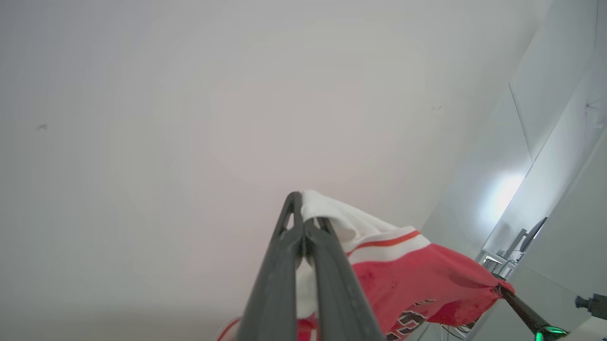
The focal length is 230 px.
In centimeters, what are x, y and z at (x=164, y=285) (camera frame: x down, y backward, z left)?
(14.1, -26.6, 15.9)

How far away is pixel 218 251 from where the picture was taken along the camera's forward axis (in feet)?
0.941

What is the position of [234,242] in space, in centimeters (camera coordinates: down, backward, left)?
(9.9, -29.5, 8.5)

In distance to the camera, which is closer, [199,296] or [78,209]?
[78,209]

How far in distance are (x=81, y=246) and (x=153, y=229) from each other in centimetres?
6.2

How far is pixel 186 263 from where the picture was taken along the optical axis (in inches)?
10.65

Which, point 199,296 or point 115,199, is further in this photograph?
point 199,296

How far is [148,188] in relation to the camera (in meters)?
0.232

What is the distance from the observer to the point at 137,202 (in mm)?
228

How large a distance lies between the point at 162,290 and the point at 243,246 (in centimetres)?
10.2

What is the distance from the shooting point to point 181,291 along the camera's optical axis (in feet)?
0.915

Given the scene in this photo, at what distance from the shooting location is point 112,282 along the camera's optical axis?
0.238 meters

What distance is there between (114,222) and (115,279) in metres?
0.069

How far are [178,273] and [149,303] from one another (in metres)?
0.047

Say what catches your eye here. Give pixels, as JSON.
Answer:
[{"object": "garment", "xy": [408, 279]}, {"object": "white sleeve", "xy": [342, 222]}]

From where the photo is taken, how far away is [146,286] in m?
0.256

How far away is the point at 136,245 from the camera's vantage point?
0.239 metres
